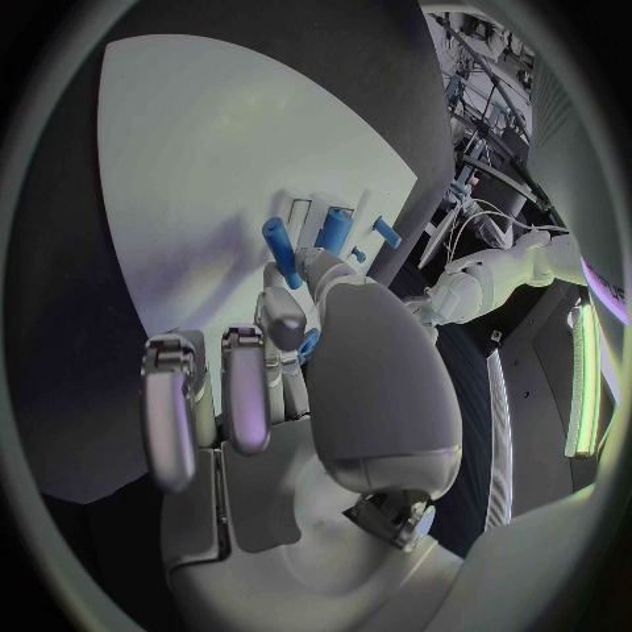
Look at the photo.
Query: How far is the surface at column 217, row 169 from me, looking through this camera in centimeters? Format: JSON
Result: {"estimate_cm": 8.0}
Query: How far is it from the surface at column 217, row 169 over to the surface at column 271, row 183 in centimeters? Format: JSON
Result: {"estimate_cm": 4.1}
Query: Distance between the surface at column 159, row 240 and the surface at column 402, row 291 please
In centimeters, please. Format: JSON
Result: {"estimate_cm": 203.6}
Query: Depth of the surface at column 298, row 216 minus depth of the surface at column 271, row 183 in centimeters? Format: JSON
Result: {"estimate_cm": 2.3}
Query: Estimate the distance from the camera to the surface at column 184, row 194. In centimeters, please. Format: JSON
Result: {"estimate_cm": 7.5}
